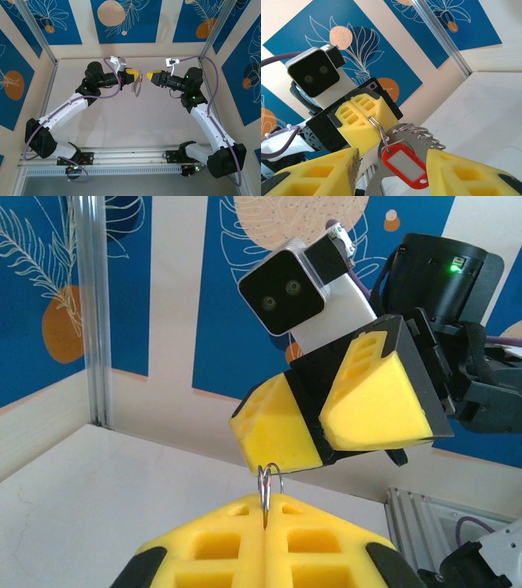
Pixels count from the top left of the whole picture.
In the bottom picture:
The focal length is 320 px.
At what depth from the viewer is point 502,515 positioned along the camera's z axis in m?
0.69

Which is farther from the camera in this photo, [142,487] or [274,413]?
[142,487]

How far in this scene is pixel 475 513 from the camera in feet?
2.25

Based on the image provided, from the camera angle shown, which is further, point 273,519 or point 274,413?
point 274,413

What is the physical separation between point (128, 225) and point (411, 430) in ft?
2.31

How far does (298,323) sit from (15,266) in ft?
1.85

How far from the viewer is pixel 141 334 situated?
0.72 meters

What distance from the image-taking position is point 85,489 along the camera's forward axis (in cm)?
58.4

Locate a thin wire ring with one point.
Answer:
[265, 487]

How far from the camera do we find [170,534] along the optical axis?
0.227ft

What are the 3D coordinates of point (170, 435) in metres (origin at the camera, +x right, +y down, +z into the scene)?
(-0.231, 0.111, 0.808)

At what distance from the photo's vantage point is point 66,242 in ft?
2.00

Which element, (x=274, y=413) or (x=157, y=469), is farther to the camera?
(x=157, y=469)

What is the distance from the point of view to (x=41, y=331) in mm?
597

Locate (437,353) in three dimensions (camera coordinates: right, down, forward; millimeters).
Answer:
(90, -19, 163)

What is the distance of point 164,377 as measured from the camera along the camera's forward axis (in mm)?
751

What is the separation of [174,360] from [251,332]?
0.20m

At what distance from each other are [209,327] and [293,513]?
636 millimetres
